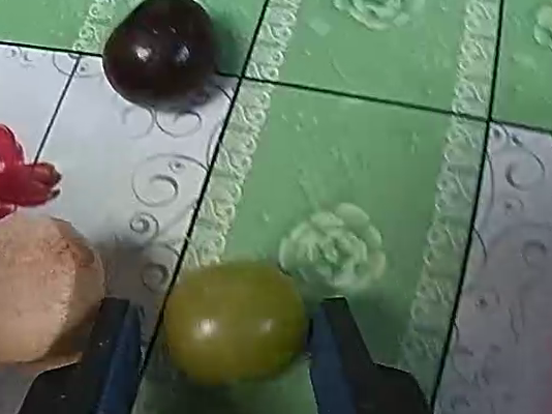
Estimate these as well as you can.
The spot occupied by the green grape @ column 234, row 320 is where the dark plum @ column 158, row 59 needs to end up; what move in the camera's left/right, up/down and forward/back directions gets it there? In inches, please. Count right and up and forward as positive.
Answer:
+0.6, -2.0, -1.2
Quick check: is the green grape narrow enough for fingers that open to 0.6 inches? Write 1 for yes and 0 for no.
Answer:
0
